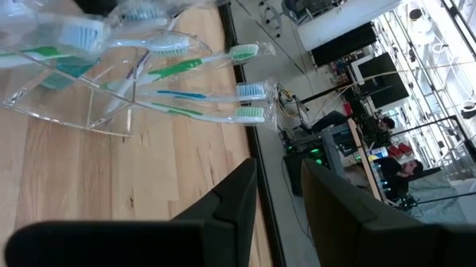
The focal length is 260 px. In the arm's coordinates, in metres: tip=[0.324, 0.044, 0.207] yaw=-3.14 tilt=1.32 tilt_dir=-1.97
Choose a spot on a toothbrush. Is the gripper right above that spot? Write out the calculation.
Toothbrush: at (248, 115)
Where the gripper would land: (29, 254)
Error right in the image ≈ 0.064 m
Error up in the image ≈ 0.118 m
Image right, in the arm's axes = (cos(yaw), sin(yaw)) = (cos(-3.14), sin(-3.14)) = (-1.000, -0.002)
Image up, in the arm's axes = (-sin(yaw), cos(yaw)) = (0.002, -1.000)
Move = error right · image right + error up · image up = 0.064 · (-1.000, -0.002) + 0.118 · (0.002, -1.000) = (-0.064, -0.118) m
New position = tip + move = (0.324, 0.044) + (-0.064, -0.118) = (0.260, -0.074) m
Length of the move = √((-0.064)² + (-0.118)²) = 0.134 m
Lined up (within 0.02 m)? 0.134 ≥ 0.02, so no
